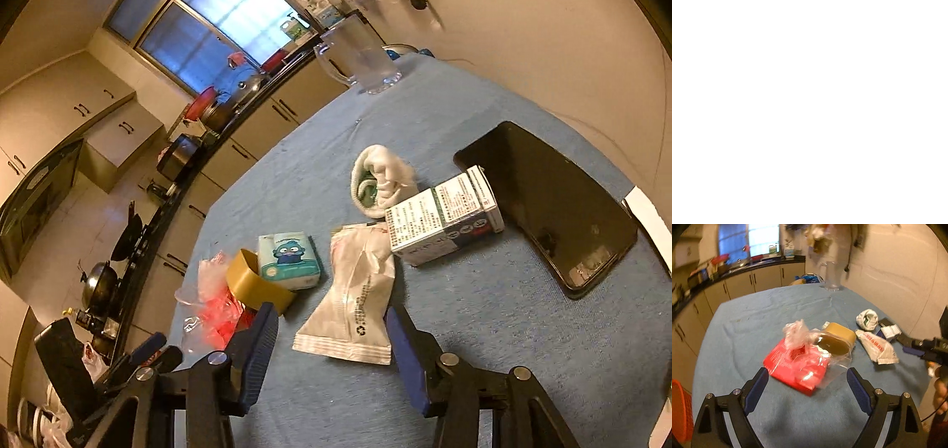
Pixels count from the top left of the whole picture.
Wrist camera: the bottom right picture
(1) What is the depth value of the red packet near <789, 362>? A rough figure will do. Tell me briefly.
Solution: Somewhere near 0.19 m.
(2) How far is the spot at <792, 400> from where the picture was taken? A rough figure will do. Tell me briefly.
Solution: 0.16 m or so.
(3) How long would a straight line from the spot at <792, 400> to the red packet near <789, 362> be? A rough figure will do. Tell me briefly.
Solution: roughly 0.07 m
